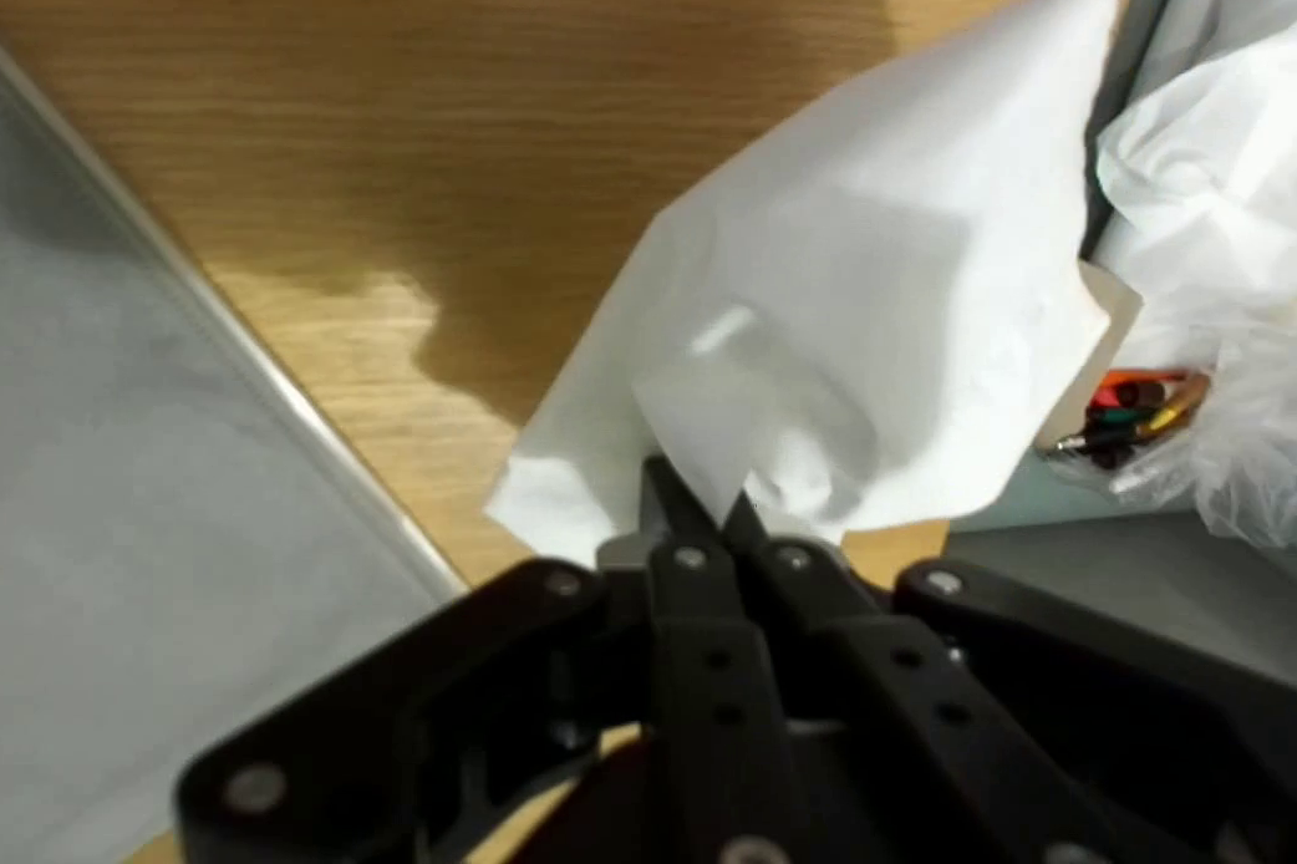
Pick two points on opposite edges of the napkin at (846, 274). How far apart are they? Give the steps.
Real size ≈ 6.9 cm
Edges: (702, 180), (1049, 408)
Size in the image = √((1049 - 702)² + (408 - 180)²) = 415 px
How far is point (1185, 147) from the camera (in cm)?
48.2
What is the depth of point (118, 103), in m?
0.154
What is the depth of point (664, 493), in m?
0.151
